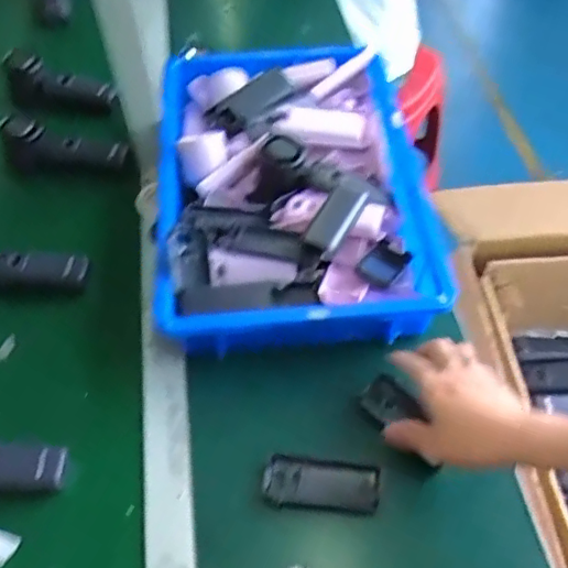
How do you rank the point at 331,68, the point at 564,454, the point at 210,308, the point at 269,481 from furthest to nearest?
the point at 331,68 → the point at 210,308 → the point at 269,481 → the point at 564,454

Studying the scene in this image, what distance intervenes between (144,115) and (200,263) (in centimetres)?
22.4

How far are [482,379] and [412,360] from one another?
0.064 meters

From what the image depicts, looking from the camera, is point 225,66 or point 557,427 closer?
point 557,427

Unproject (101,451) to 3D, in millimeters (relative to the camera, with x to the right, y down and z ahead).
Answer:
(-191, 176, 668)

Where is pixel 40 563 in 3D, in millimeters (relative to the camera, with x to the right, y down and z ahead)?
(-231, 264, 602)

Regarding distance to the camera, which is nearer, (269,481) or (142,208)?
(269,481)

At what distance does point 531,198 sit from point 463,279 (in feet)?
0.965

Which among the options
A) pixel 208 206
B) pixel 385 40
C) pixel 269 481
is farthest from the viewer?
pixel 385 40

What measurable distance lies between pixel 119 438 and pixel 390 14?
95.5 cm

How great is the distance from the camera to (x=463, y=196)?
957 millimetres

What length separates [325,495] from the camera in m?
0.559

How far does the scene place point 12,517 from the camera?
0.604m

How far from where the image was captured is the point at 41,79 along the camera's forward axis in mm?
877

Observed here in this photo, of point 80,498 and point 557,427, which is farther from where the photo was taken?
point 80,498

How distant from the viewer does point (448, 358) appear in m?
0.554

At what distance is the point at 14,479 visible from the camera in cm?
56.7

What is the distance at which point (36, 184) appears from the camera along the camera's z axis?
0.905m

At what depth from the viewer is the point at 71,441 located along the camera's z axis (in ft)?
2.158

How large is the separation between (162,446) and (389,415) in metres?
0.220

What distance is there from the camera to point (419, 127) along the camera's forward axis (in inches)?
63.23

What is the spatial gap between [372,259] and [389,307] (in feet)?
0.282

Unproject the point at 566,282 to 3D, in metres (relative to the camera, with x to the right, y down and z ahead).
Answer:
(0.354, -0.002, 0.788)
